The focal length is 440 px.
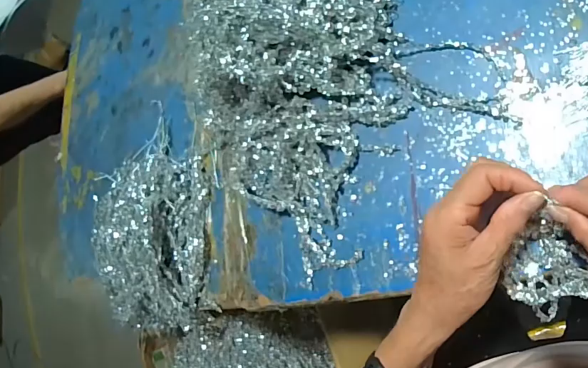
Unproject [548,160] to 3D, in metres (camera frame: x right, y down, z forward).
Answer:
(0.199, -0.022, 0.305)

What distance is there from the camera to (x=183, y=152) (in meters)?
0.529

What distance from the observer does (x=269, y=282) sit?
17.23 inches

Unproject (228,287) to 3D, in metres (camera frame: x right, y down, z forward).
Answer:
(-0.077, 0.109, 0.475)

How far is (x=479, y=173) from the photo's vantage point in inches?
10.09

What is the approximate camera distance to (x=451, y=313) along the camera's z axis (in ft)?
0.847

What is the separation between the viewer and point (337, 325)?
86.9 cm

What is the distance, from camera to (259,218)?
1.500 feet

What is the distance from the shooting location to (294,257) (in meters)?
0.425

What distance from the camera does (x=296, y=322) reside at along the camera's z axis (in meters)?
1.047

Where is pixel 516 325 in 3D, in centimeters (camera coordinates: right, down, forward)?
(27.8, 18.4, 49.0)

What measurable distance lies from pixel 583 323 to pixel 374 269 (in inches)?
10.77

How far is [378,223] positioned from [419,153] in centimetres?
7.1

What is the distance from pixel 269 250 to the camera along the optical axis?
443 mm
